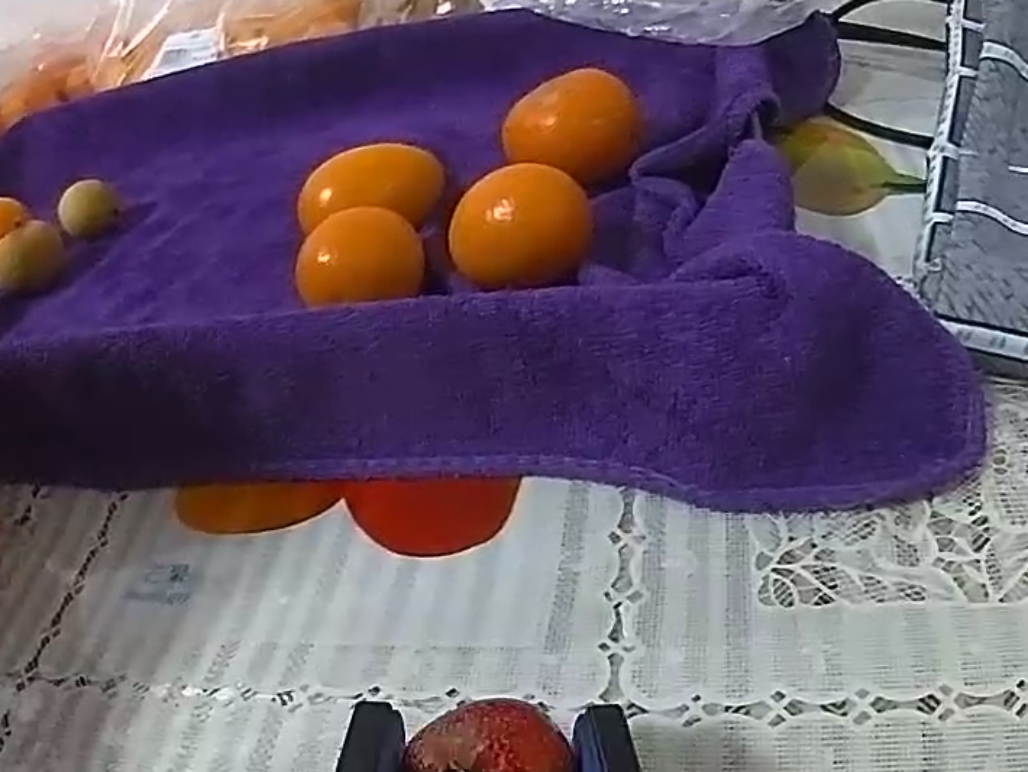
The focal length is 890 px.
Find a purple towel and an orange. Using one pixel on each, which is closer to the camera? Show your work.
Purple towel: at (740, 364), depth ~ 15.3 cm
Orange: at (523, 226), depth ~ 20.4 cm
Depths: 15.3 < 20.4
Answer: purple towel
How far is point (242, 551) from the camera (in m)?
0.187
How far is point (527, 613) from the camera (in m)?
0.160
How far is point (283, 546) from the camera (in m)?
0.186
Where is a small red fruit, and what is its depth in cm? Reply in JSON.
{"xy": [490, 769], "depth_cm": 10.5}
